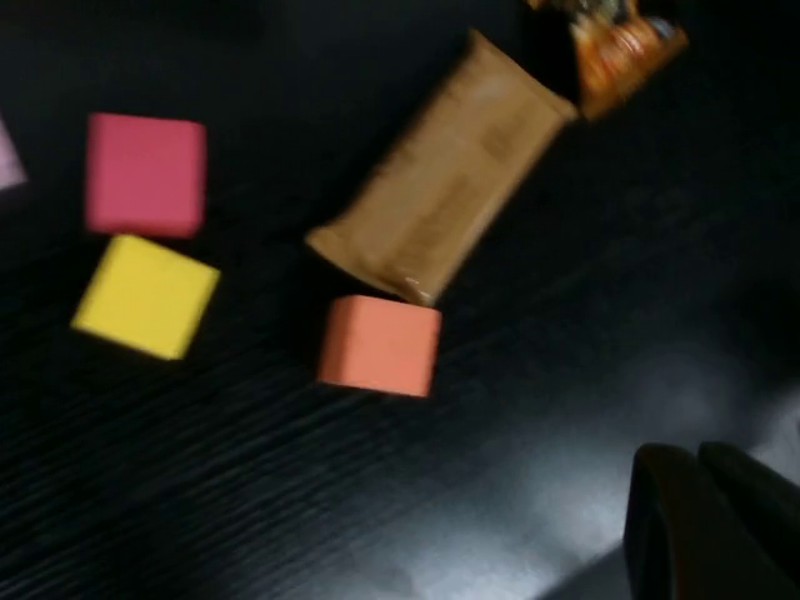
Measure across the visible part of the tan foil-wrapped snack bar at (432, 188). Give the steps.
Physical size ≈ 12.2 cm
Edges: (363, 279), (523, 71)
Apparent size = sqrt((523 - 363)^2 + (279 - 71)^2) = 262 px
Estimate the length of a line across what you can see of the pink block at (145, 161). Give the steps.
Physical size ≈ 4.6 cm
Edges: (142, 234), (148, 117)
Apparent size = sqrt((148 - 142)^2 + (234 - 117)^2) = 117 px
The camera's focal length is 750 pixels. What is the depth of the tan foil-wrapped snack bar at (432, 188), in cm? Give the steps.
Distance = focal length * physical size / apparent size = 750 * 12.2 / 262 = 34.9 cm
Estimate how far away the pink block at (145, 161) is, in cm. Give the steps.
Distance = focal length * physical size / apparent size = 750 * 4.6 / 117 = 29.5 cm
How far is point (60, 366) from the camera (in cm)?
30.0
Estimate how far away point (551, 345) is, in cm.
37.8
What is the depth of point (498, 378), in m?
0.366
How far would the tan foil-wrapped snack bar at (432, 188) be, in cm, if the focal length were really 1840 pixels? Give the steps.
Distance = focal length * physical size / apparent size = 1840 * 12.2 / 262 = 85.7 cm
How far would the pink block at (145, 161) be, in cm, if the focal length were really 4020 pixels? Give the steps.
Distance = focal length * physical size / apparent size = 4020 * 4.6 / 117 = 158.1 cm
